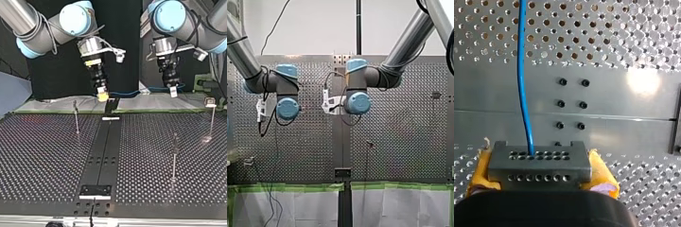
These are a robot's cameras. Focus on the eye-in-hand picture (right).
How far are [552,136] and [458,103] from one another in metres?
0.139

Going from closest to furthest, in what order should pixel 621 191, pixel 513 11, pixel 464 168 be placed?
pixel 513 11
pixel 464 168
pixel 621 191

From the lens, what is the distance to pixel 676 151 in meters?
0.420

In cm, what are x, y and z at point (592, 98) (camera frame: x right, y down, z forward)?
(3.4, -2.1, 39.8)

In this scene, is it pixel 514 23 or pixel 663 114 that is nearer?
pixel 514 23

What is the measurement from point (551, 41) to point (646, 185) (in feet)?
0.823

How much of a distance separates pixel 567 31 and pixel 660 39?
0.395ft

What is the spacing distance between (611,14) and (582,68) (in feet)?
0.249

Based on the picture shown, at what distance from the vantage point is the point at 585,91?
39.5 centimetres

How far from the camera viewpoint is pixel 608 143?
413 millimetres

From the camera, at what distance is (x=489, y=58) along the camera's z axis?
1.225 ft

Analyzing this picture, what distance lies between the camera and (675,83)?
0.405m

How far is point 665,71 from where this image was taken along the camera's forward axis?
0.400 metres

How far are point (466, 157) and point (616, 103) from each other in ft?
0.739

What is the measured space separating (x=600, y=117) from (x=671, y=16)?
6.15 inches

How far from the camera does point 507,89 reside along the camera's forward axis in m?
0.384

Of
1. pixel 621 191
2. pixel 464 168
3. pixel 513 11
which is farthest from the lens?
pixel 621 191

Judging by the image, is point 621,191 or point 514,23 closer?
point 514,23

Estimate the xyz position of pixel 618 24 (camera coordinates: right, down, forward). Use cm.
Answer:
(6.4, -11.4, 38.2)

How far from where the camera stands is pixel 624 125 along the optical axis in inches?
16.15

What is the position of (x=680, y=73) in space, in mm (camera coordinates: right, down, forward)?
(149, -53, 403)

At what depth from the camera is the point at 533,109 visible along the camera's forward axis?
0.393m

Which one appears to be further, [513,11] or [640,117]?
[640,117]
